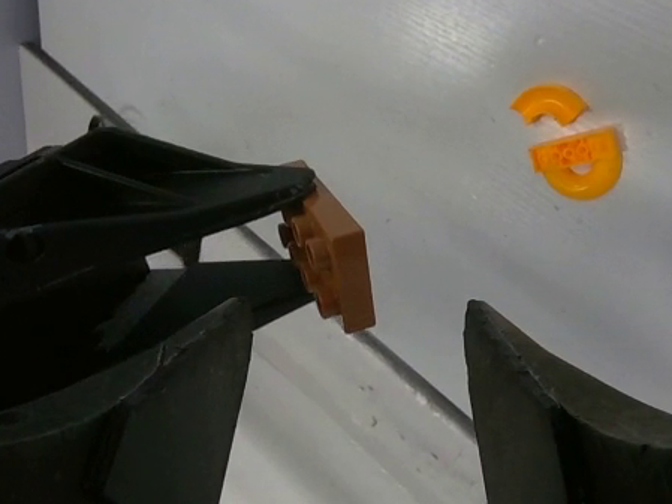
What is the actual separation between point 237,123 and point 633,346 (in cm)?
37.5

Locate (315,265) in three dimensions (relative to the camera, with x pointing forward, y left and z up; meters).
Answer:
(0.160, 0.005, -0.004)

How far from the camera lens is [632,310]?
1.119ft

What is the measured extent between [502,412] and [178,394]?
0.176 ft

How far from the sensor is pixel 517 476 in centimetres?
8.8

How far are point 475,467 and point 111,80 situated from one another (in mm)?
550

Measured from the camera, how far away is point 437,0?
35.7cm

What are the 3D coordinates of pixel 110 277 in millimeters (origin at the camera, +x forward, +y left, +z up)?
(211, 79, -9)

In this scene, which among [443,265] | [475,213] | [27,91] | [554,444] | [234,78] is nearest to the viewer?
[554,444]

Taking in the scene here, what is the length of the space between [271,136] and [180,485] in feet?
1.431

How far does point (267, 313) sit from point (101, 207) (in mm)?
61

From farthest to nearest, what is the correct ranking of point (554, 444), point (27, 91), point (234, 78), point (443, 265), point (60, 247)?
point (27, 91) > point (234, 78) > point (443, 265) > point (60, 247) > point (554, 444)

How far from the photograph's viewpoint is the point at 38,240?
155 mm

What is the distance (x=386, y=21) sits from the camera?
389 mm

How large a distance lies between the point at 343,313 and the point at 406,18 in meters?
0.277

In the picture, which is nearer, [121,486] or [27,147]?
[121,486]

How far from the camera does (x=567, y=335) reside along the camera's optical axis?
378mm

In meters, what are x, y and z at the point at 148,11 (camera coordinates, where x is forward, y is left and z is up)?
(0.571, 0.180, 0.232)

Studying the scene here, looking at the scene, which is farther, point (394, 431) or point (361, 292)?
point (394, 431)

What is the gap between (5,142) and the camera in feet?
2.827

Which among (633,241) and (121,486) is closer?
(121,486)

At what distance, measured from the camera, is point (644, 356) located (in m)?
0.346

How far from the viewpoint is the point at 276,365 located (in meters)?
0.641
